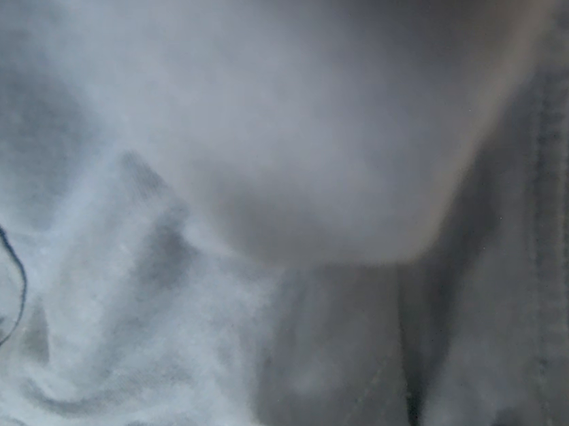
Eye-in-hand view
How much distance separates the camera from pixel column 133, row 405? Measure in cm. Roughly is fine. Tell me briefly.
Measured from the camera, pixel column 133, row 405 is 15 centimeters away.
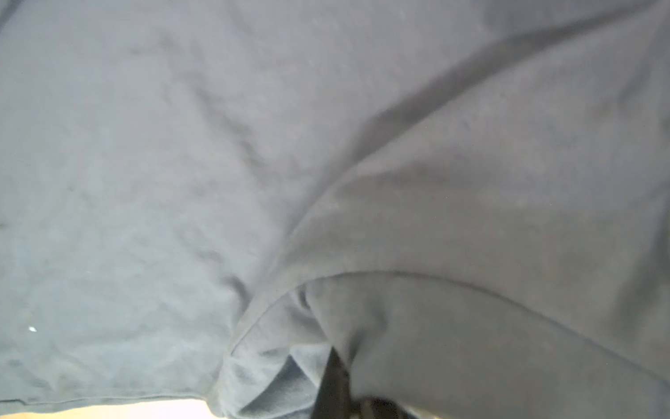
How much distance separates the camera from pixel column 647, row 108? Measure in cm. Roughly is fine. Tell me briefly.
Measured from the camera, pixel column 647, row 108 is 10 centimeters away.
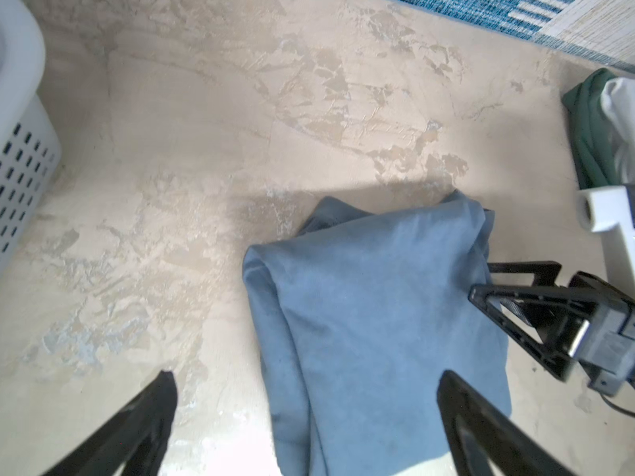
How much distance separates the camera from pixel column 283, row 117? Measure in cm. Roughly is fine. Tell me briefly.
Measured from the camera, pixel column 283, row 117 is 26 centimeters away.
